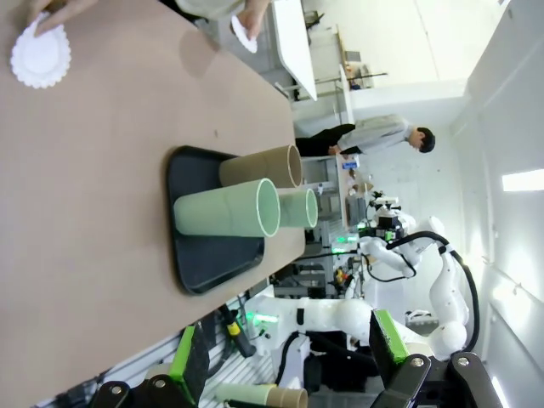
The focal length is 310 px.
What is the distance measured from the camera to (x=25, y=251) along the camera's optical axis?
0.252 meters

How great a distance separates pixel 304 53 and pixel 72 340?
1.720 m

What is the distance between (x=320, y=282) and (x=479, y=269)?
2603mm

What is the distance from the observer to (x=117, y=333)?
355mm

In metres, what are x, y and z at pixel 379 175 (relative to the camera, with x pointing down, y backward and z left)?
(-0.582, -5.158, -1.866)

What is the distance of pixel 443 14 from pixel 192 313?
5692 mm

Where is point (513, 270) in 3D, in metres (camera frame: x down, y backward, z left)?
(0.625, -2.422, -2.451)

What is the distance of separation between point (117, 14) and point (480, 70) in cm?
396.4

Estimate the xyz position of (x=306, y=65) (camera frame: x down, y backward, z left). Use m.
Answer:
(-0.793, -1.591, -0.191)

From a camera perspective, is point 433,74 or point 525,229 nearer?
point 525,229

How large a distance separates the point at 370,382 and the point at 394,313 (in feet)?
4.022

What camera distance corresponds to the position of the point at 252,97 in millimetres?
836

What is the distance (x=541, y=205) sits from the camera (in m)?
1.907

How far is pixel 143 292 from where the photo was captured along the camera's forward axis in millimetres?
414

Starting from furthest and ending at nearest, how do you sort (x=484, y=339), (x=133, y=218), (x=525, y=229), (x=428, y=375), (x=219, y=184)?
1. (x=484, y=339)
2. (x=525, y=229)
3. (x=219, y=184)
4. (x=133, y=218)
5. (x=428, y=375)

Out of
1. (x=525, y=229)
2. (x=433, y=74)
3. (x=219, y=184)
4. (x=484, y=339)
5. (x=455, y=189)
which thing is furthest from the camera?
(x=455, y=189)

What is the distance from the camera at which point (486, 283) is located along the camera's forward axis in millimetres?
3146

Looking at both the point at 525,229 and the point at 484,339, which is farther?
the point at 484,339

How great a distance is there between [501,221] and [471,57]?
2770 mm

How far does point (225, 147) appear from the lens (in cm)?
67.8

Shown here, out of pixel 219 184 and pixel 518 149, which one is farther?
pixel 518 149

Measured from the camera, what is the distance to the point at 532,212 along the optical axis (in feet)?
6.753

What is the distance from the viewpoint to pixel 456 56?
12.698 feet
